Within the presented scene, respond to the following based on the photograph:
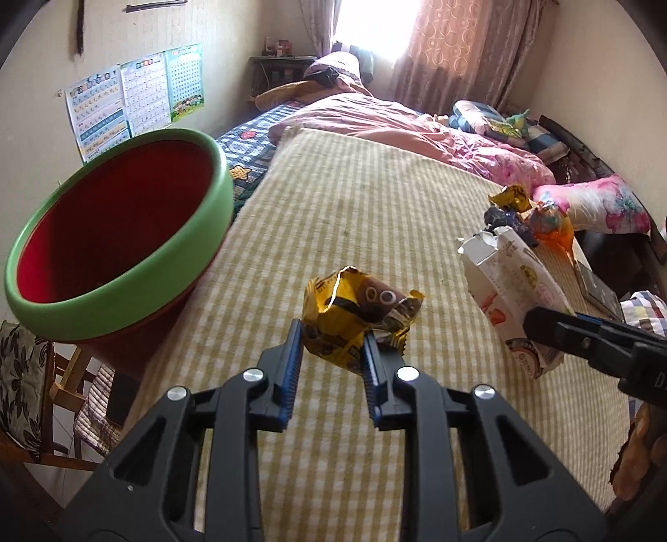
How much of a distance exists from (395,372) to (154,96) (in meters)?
1.937

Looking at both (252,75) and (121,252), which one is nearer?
(121,252)

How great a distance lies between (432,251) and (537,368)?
5.63 inches

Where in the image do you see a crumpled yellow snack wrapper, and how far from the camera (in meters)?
(354,317), 0.102 meters

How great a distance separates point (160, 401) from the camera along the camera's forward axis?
5.7 cm

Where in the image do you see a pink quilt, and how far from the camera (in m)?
(375, 121), 0.959 m

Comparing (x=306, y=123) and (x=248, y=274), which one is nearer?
(x=248, y=274)

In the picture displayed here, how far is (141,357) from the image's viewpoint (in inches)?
5.23

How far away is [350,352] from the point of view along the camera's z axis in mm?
106

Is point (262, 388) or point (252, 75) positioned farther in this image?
point (252, 75)

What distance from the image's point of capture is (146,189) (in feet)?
0.801

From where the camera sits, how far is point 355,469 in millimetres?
107

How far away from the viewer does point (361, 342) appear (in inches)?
4.10

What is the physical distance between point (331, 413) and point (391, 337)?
0.213ft

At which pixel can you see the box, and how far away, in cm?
[513, 292], 11.4 cm

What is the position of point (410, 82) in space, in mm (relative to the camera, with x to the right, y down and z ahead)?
(797, -1828, 2062)

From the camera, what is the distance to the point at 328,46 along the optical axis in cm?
192.6

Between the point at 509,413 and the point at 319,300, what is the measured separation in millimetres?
82

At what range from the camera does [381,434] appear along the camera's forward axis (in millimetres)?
123

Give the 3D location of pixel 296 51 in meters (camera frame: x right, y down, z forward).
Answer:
(-0.393, -2.307, 2.090)
